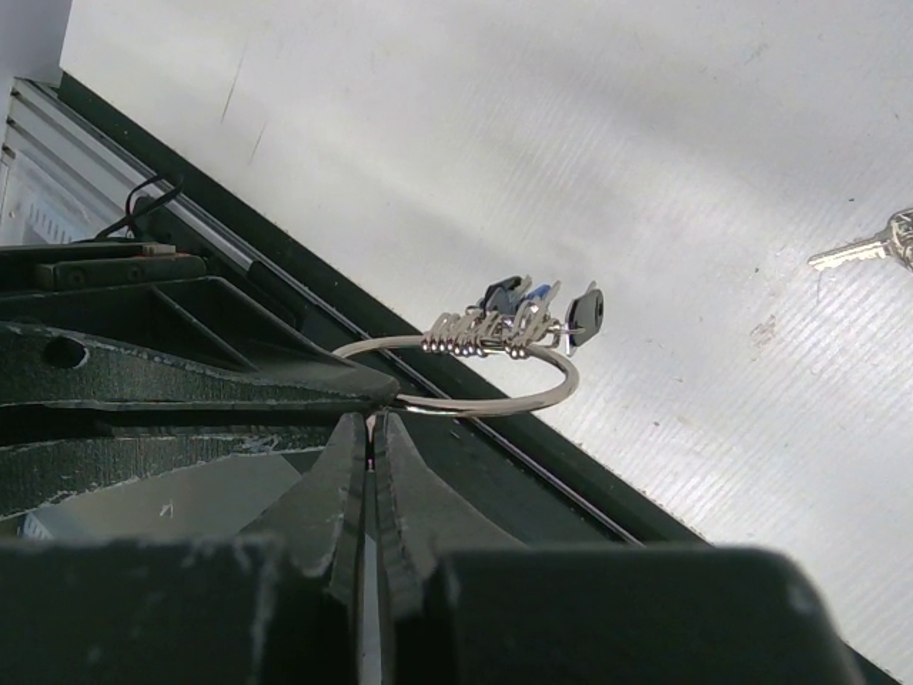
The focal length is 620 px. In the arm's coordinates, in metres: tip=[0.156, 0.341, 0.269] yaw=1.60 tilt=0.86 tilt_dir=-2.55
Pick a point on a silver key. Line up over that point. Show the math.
Silver key: at (902, 241)
Spot straight below the gripper: (599, 310)
Error right in the picture ≈ 0.133 m
Error up in the picture ≈ 0.040 m
Picture right, in the arm's axes = (cos(yaw), sin(yaw)) = (cos(1.60), sin(1.60)) = (-0.029, 1.000)
Picture up, in the arm's axes = (-sin(yaw), cos(yaw)) = (-1.000, -0.029)
Move = error right × picture right + error up × picture up = 0.133 × (-0.029, 1.000) + 0.040 × (-1.000, -0.029) = (-0.044, 0.132) m
Target = tip + move = (0.156, 0.341) + (-0.044, 0.132) = (0.112, 0.473) m
Length of the move = √((-0.044)² + 0.132²) = 0.139 m
Lined up already (within 0.02 m)? 0.139 ≥ 0.02, so no
